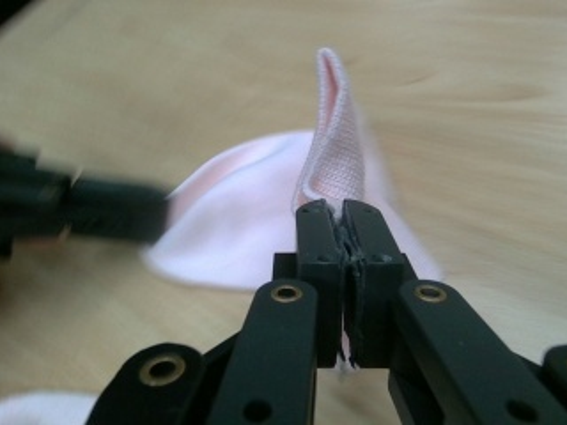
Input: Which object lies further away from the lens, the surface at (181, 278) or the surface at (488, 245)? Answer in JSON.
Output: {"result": "surface at (181, 278)"}
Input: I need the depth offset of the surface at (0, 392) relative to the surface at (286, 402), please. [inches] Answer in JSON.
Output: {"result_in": 4.7}
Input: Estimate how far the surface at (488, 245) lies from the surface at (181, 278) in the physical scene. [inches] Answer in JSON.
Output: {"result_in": 4.9}
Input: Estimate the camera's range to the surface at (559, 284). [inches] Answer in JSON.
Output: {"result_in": 4.7}
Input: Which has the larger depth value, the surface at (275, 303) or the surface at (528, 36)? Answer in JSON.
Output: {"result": "surface at (528, 36)"}
